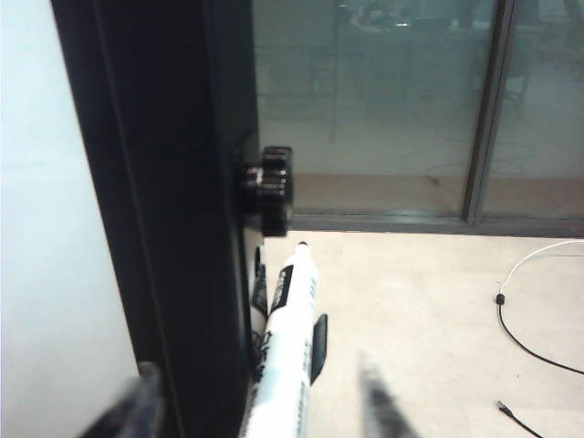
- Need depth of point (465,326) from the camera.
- around 1.33 meters
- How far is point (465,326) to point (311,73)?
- around 1.05 meters
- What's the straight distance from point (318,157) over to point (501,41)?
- around 0.78 meters
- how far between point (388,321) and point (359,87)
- around 0.87 meters
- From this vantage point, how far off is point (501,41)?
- around 1.47 meters
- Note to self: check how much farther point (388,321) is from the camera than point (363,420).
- around 0.32 meters
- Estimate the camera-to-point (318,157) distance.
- around 1.73 meters
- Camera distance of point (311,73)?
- around 1.58 meters
